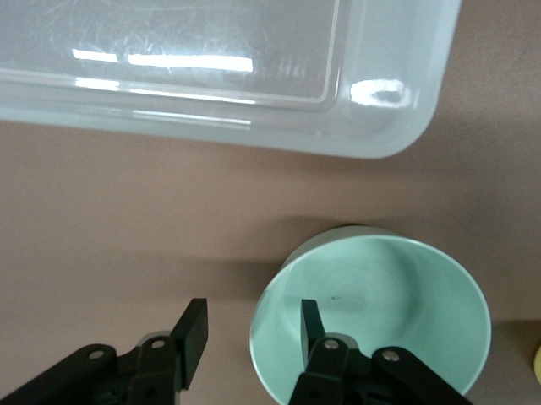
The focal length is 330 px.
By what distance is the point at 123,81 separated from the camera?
0.173m

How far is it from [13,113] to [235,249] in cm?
13.0

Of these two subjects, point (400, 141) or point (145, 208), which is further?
point (145, 208)

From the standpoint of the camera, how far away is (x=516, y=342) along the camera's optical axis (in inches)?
8.20

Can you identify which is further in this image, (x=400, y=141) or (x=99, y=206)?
(x=99, y=206)

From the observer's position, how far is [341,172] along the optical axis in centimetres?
18.1

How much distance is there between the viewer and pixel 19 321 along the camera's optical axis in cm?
21.6

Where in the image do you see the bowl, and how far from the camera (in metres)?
(388, 312), 0.206 metres

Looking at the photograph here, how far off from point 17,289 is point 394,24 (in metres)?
0.272

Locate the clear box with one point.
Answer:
[211, 76]

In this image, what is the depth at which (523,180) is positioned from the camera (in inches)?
7.03

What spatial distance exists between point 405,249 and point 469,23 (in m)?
0.121

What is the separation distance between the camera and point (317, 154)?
179 mm

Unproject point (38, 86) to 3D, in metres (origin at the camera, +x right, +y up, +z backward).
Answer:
(-0.126, 0.064, -0.174)

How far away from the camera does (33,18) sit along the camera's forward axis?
0.166 meters

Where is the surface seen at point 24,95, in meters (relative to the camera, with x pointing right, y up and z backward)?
(-0.133, 0.059, -0.174)

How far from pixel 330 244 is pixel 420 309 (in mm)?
87

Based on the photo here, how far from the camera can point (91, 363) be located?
0.339ft
